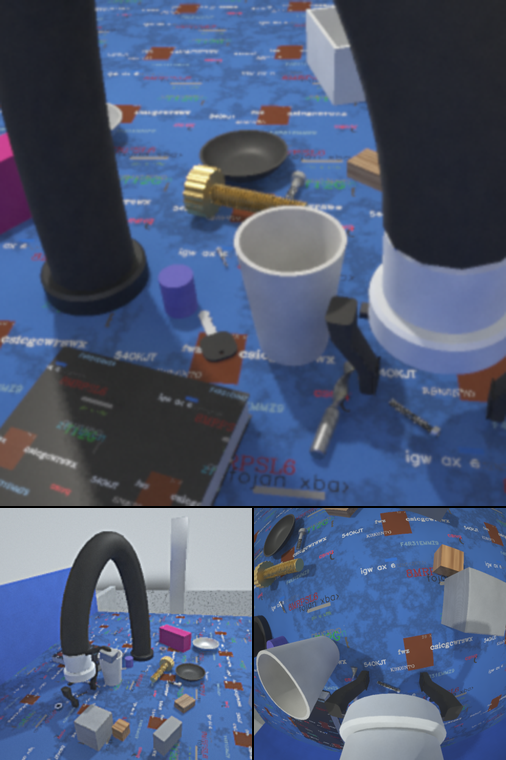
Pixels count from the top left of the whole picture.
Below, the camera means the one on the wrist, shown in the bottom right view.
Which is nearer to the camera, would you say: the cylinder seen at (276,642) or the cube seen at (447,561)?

cube

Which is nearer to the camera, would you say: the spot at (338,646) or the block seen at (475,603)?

block seen at (475,603)

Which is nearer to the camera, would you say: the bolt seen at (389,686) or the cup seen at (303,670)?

cup

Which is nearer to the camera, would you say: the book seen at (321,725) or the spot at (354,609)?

spot at (354,609)

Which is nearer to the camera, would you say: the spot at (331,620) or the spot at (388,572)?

spot at (388,572)

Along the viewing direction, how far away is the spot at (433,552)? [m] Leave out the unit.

0.125

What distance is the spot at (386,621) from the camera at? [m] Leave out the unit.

0.152

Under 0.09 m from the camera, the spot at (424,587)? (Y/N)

N

